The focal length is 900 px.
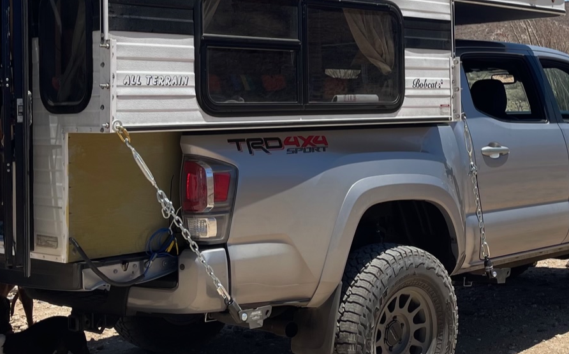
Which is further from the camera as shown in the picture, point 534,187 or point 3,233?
point 534,187

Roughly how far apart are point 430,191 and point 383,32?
3.09ft

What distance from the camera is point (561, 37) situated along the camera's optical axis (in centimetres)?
1900

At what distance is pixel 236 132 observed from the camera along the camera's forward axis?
440cm

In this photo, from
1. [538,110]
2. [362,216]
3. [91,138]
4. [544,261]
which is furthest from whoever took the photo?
[544,261]

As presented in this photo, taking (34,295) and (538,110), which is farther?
(538,110)

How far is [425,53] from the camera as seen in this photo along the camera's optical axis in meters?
5.27

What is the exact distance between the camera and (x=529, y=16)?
21.2 feet

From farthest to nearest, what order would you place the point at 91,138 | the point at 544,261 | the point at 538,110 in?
the point at 544,261 → the point at 538,110 → the point at 91,138

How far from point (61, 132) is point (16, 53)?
0.42 m

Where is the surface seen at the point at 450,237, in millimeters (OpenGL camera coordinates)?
(995, -361, -5389)

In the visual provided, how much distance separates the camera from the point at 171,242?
4.34 m

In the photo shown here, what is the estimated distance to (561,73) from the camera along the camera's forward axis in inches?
280

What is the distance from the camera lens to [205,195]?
13.8 feet

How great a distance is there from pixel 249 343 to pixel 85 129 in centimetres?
298

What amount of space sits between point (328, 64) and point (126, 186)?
126 cm

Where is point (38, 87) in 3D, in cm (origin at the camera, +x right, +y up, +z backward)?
(-116, 42, -423)

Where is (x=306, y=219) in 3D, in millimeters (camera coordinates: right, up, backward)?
(111, -213, -4530)

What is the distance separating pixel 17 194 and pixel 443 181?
7.86 feet

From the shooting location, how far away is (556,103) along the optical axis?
6291 millimetres

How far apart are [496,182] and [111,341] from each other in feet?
9.93

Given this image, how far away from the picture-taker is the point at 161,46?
4041mm

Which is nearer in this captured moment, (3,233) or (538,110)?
(3,233)
